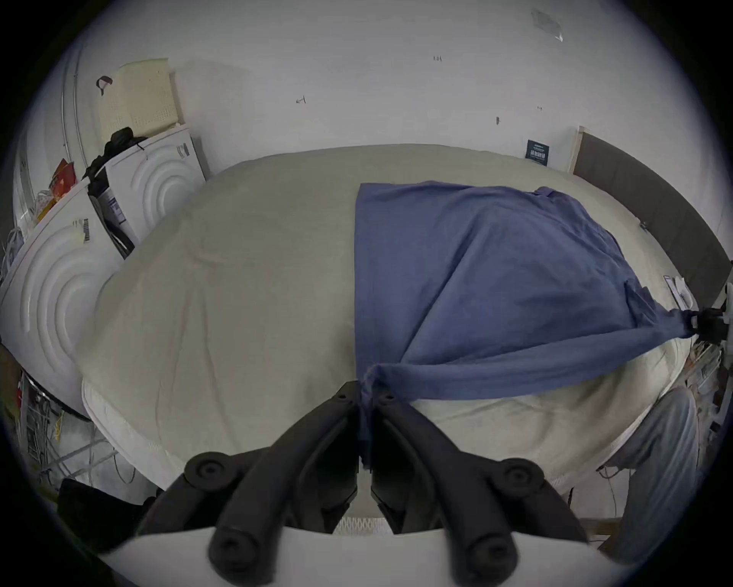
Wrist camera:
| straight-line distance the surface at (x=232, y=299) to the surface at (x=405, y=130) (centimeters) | 105.2 |
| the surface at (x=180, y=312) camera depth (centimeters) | 23.5 |
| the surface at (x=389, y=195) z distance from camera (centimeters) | 37.8 |
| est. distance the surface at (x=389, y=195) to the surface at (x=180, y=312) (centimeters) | 40.0 |
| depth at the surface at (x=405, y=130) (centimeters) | 83.7 |
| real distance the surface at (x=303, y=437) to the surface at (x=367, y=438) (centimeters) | 3.7 |
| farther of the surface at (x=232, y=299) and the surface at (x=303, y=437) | surface at (x=232, y=299) |
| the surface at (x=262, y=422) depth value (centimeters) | 15.5 |
